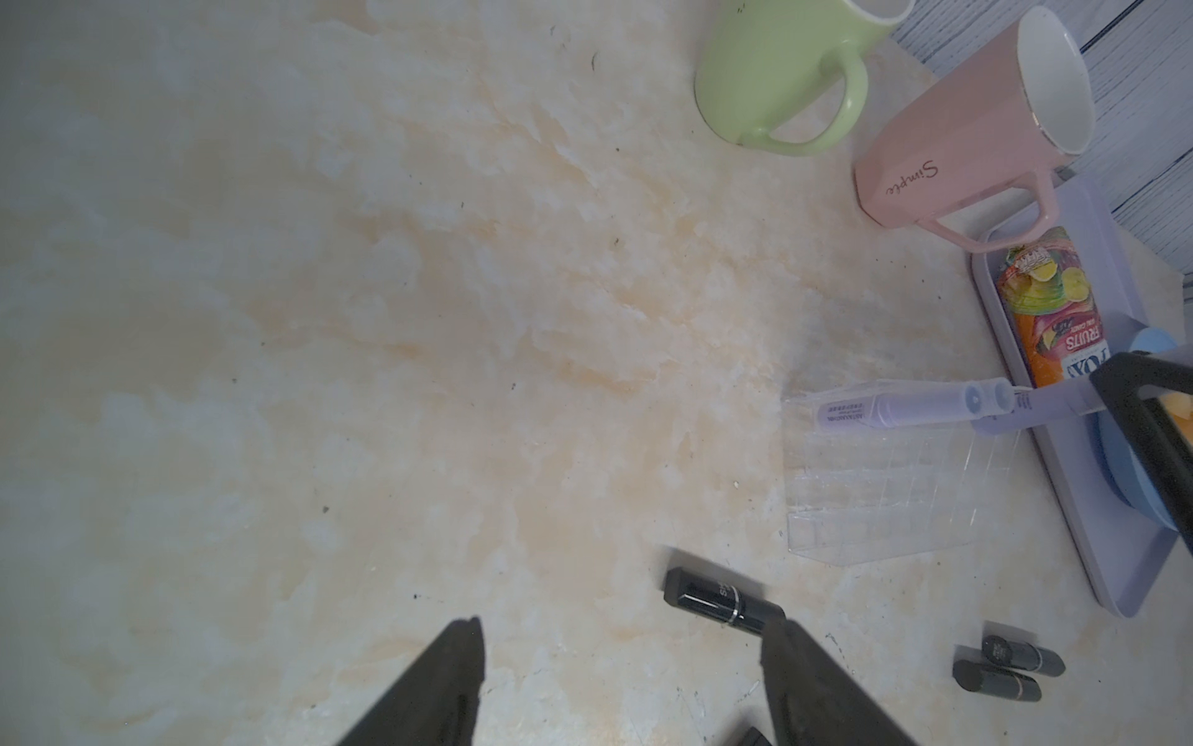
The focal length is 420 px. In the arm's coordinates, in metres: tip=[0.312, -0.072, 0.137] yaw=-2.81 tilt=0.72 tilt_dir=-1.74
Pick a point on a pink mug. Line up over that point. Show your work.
Pink mug: pixel (1000, 122)
Where the gripper would land: (514, 540)
Error right in the image ≈ 0.245 m
Error up in the image ≈ 0.211 m
Image right, in the arm's axes = (cos(yaw), sin(yaw)) = (cos(-2.81), sin(-2.81)) = (-0.946, -0.326)
Image up, in the arm's axes = (-sin(yaw), cos(yaw)) = (0.326, -0.946)
Move = error right × image right + error up × image up = 0.245 × (-0.946, -0.326) + 0.211 × (0.326, -0.946) = (-0.163, -0.279) m
Target = tip + move = (0.312, -0.072) + (-0.163, -0.279) = (0.149, -0.351) m
Length of the move = √((-0.163)² + (-0.279)²) = 0.323 m
Lined up to begin with (within 0.02 m)? 0.323 ≥ 0.02, so no
